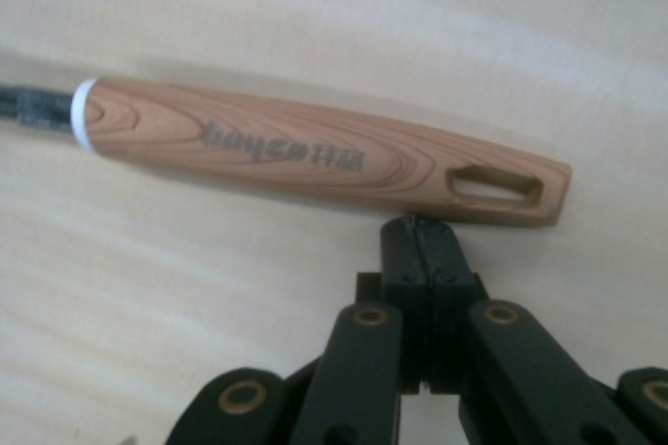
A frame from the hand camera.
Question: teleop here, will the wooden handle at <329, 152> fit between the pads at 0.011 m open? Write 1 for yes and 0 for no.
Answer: 0

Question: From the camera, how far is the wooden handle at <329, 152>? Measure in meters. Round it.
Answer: about 0.11 m

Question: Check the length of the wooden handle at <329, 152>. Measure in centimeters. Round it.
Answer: about 14 cm

